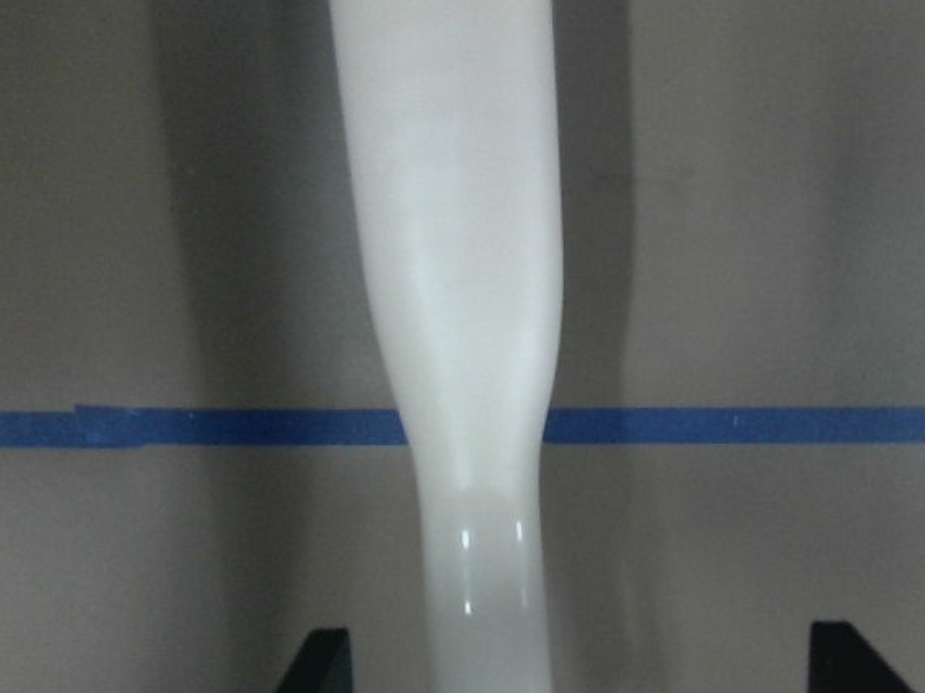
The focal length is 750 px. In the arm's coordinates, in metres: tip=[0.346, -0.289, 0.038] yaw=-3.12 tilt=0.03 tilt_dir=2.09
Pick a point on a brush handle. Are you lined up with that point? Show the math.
Brush handle: at (444, 62)
Where the gripper would land: (564, 561)
Gap right in the image ≈ -0.023 m
Gap up in the image ≈ 0.115 m
Image right, in the arm's axes = (cos(yaw), sin(yaw)) = (cos(-3.12), sin(-3.12)) = (-1.000, -0.022)
Image up, in the arm's axes = (-sin(yaw), cos(yaw)) = (0.022, -1.000)
Move = gap right * image right + gap up * image up = -0.023 * (-1.000, -0.022) + 0.115 * (0.022, -1.000) = (0.026, -0.114) m
Target = tip + move = (0.346, -0.289) + (0.026, -0.114) = (0.372, -0.403) m
Length of the move = sqrt(0.026^2 + (-0.114)^2) = 0.117 m
Lined up (within 0.02 m)? 0.117 >= 0.02, so no
